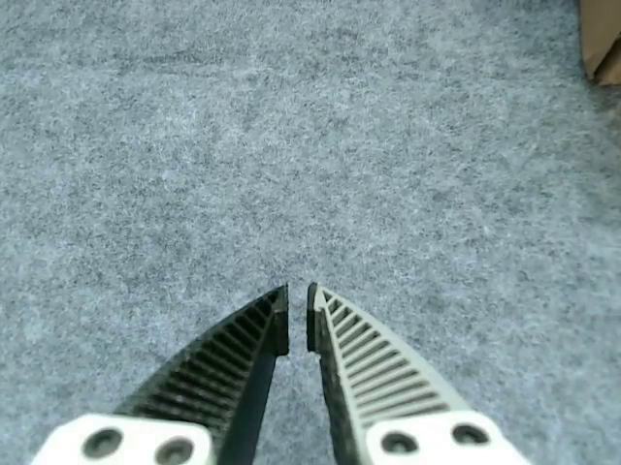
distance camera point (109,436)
2.8 in
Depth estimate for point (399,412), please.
3.2 in
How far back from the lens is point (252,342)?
4.2 in
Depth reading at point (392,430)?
2.9 in
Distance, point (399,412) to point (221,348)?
1.6 in
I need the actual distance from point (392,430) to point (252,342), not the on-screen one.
1.7 in
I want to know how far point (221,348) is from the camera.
4.0 in
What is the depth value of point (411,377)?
3.6 in
